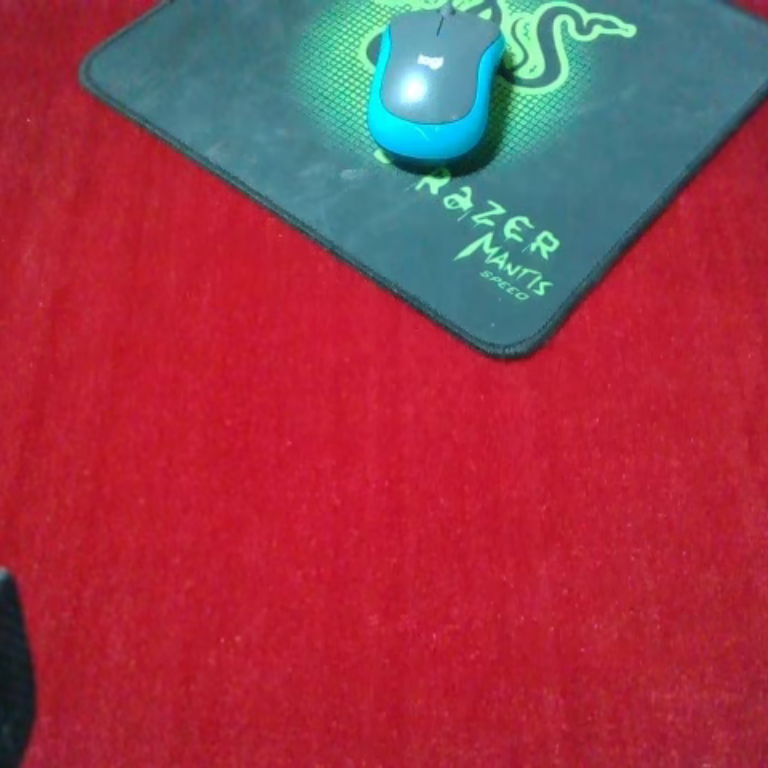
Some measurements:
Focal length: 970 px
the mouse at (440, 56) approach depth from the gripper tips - 35cm
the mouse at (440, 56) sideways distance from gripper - right by 2cm
